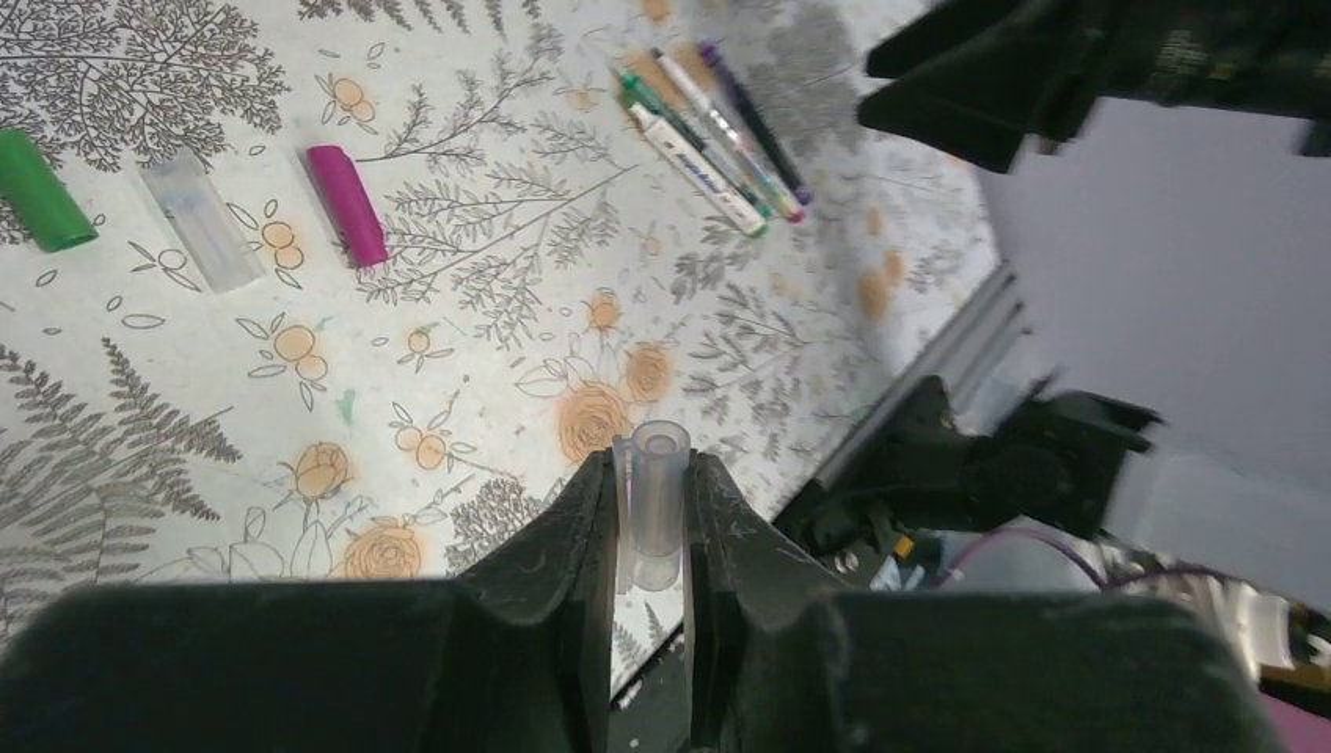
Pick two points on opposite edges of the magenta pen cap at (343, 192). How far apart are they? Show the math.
Physical size ≈ 4.2 cm
Endpoints: (322, 146), (376, 262)
Size in pixels = √((376 − 322)² + (262 − 146)²) = 128 px
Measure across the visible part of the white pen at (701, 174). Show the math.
Physical size ≈ 10.2 cm
Endpoints: (631, 104), (761, 234)
Size in pixels = √((761 − 631)² + (234 − 104)²) = 184 px
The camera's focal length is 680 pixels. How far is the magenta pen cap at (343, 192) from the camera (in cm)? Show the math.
Depth = focal length × physical size ÷ size in pixels = 680 × 4.2 ÷ 128 = 22.3 cm
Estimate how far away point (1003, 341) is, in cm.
62.9
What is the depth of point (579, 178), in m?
0.31
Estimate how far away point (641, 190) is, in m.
0.34
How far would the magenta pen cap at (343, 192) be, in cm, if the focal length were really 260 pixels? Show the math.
Depth = focal length × physical size ÷ size in pixels = 260 × 4.2 ÷ 128 = 8.5 cm
